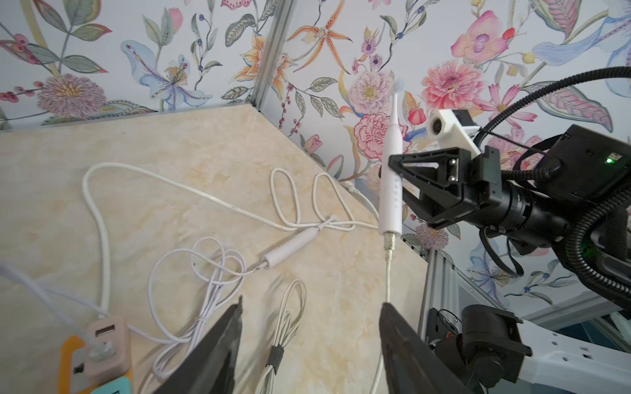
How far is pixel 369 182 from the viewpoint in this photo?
70.1cm

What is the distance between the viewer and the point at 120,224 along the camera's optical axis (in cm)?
32.3

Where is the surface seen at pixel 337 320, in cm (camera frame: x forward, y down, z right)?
(38.0, 20.7, 4.3)

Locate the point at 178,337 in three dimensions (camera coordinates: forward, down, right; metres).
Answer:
(0.263, 0.163, -0.160)

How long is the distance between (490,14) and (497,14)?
0.036ft

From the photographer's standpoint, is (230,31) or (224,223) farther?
(230,31)

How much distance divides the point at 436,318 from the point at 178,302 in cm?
49.0

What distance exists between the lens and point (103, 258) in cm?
28.6

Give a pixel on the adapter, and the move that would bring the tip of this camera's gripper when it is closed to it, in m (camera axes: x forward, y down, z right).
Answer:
(110, 342), offset (0.093, 0.071, -0.173)

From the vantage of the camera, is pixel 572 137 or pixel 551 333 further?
pixel 551 333

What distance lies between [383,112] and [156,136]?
54.9 centimetres

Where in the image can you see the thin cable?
(388, 272)

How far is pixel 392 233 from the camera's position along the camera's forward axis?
9.08 inches

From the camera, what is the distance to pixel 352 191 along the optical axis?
66.5 centimetres

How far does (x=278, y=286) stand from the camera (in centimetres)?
37.2

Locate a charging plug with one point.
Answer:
(388, 243)

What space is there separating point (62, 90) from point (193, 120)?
8.54 inches

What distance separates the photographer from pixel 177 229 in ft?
1.174

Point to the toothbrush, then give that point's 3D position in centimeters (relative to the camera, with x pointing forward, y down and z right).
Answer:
(388, 190), at (24.6, -0.1, 8.4)

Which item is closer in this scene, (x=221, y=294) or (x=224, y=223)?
(x=221, y=294)

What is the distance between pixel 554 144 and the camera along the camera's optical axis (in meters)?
0.230
